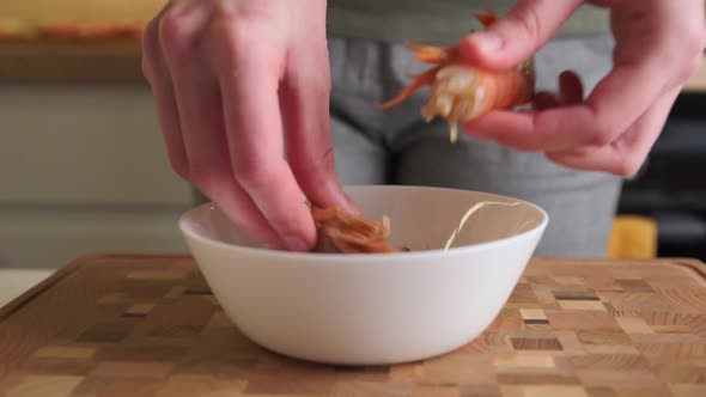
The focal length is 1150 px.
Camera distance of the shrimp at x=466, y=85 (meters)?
0.496 m

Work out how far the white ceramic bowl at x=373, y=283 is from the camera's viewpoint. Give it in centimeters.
50.2 cm

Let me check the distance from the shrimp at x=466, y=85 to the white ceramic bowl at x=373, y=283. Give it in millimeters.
95 mm

